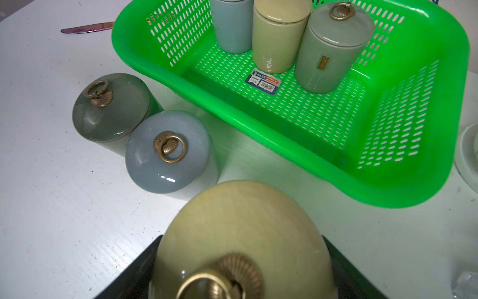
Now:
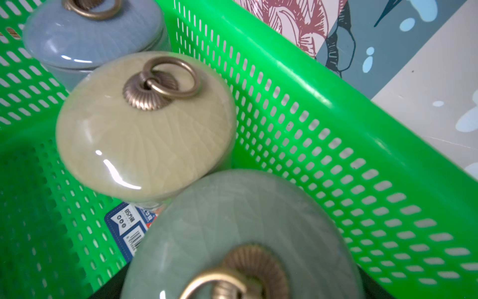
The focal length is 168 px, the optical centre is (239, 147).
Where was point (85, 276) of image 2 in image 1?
[250, 100]
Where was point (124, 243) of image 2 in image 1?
[260, 87]
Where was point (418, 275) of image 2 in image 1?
[382, 40]
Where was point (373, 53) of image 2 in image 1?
out of view
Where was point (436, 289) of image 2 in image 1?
[389, 40]
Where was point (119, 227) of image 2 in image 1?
[254, 83]
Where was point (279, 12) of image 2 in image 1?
out of view
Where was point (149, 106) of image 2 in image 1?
out of view
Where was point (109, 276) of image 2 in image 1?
[260, 98]
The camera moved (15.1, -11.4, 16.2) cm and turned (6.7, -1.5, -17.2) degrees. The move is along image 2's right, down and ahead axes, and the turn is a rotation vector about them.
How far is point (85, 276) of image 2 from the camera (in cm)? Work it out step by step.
In image 1: (250, 100)
Lens distortion: small, but non-square pixels can throw off triangulation
Estimated depth ≈ 11.9 cm
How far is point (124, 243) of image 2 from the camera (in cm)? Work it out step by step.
In image 1: (260, 87)
Lens distortion: small, but non-square pixels can throw off triangulation
Estimated depth ≈ 12.9 cm
